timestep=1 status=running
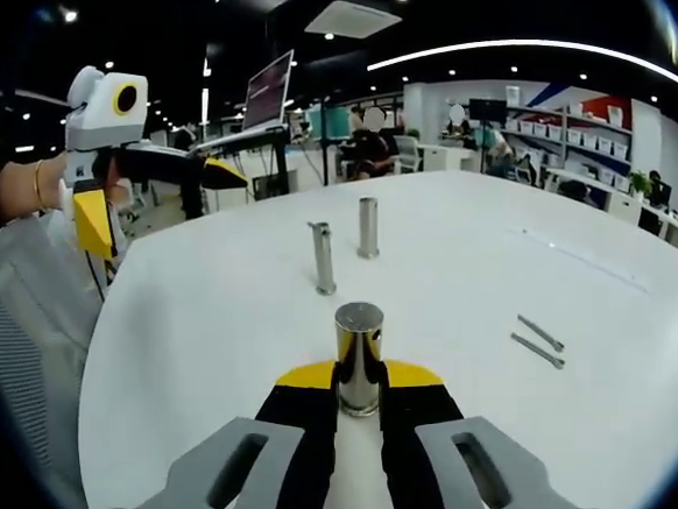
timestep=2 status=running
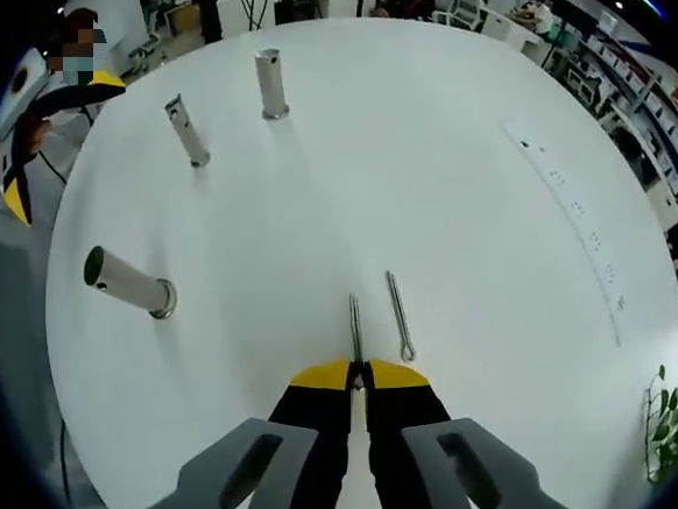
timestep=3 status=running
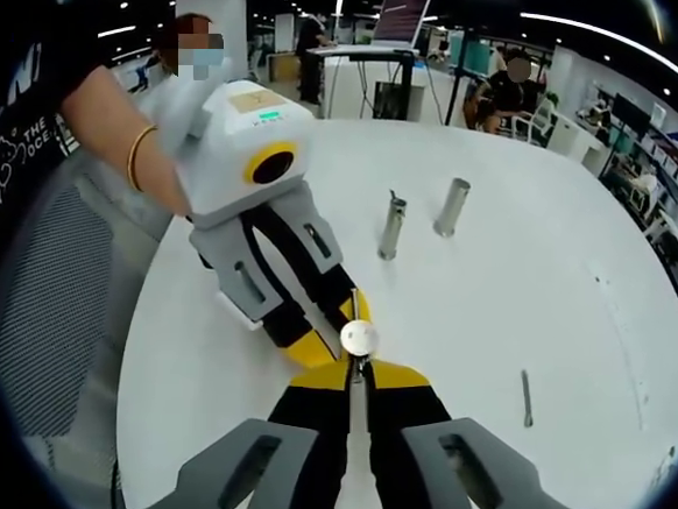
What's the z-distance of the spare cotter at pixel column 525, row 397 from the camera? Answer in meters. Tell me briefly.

About 0.134 meters from the camera.

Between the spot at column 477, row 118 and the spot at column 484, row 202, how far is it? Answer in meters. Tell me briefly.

About 2.031 meters.

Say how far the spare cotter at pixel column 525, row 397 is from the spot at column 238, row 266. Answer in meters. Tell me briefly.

About 0.240 meters.

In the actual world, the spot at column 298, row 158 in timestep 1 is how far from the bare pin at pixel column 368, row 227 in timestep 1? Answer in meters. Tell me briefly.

Straight line: 1.930 meters.

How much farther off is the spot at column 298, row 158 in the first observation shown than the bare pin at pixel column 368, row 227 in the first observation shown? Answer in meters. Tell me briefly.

1.722 meters farther.

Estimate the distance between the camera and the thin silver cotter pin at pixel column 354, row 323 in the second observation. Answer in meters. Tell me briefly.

Depth: 0.132 meters.

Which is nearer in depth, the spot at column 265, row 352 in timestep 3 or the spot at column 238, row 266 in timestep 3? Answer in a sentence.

The spot at column 238, row 266 in timestep 3 is in front.

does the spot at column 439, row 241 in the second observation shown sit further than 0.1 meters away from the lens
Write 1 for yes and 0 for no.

1

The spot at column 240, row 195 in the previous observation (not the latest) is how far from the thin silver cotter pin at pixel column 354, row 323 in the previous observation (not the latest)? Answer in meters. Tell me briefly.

~0.115 meters

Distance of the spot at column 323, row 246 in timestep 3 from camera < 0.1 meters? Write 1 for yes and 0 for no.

0

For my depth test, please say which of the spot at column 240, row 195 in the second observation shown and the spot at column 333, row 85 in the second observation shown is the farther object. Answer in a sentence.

The spot at column 333, row 85 in the second observation shown is further away.

